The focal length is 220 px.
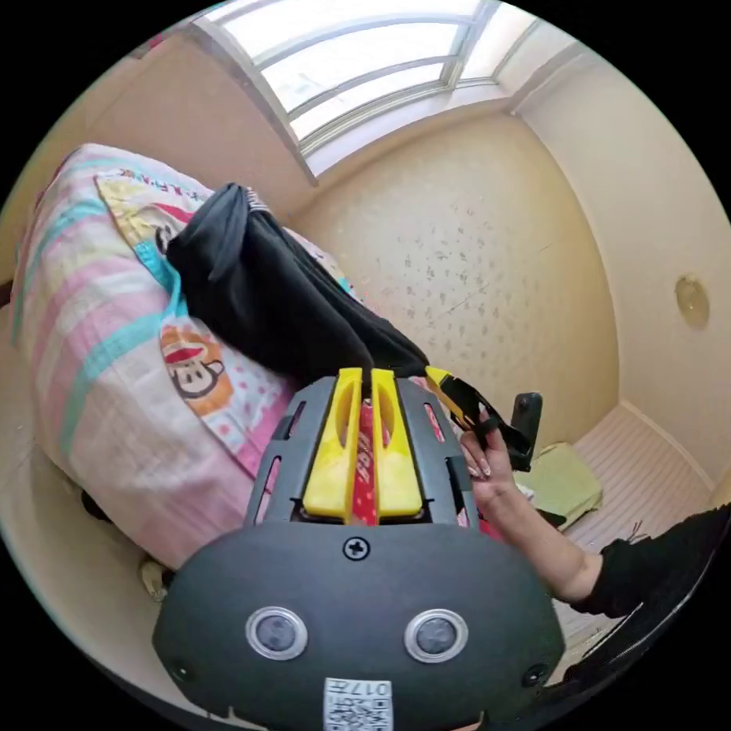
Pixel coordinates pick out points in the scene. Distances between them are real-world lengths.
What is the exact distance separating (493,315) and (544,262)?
26.91 inches

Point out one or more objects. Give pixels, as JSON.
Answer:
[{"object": "bed", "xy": [103, 368]}, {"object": "black long sleeve", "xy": [261, 297]}, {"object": "green cloth", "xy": [565, 482]}]

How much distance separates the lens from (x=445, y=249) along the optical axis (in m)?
1.462

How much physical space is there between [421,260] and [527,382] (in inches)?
55.42

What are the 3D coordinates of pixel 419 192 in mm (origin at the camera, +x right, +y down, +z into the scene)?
(394, -1266, 1329)

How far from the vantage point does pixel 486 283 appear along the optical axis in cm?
150.9

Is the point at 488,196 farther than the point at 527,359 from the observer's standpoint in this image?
No

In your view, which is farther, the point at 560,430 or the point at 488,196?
the point at 560,430

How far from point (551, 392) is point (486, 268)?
4.432 ft

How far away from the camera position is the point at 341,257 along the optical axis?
5.090ft

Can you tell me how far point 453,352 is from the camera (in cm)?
170.8

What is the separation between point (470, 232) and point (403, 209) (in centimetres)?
52.2

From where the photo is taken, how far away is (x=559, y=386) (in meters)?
1.685

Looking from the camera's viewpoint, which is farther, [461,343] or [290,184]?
[461,343]

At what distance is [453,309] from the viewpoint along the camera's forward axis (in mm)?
1605

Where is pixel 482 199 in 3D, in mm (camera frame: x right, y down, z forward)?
(877, -1268, 1283)

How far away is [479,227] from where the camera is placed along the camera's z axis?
4.496ft

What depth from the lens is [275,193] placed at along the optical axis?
3.498 feet
